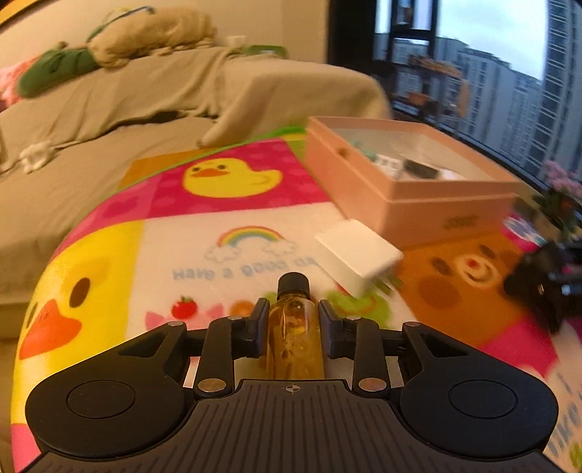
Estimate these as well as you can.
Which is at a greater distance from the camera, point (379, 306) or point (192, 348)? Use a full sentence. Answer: Out of point (379, 306) and point (192, 348), the one further from the camera is point (379, 306).
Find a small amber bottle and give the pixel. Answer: (293, 335)
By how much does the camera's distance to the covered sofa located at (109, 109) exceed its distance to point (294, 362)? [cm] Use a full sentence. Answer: The distance from the camera to the covered sofa located at (109, 109) exceeds that to point (294, 362) by 64.2 centimetres.
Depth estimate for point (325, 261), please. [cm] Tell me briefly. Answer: The camera is separated from point (325, 261) by 20.2 centimetres.
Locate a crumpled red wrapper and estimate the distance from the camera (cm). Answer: I don't see a crumpled red wrapper.
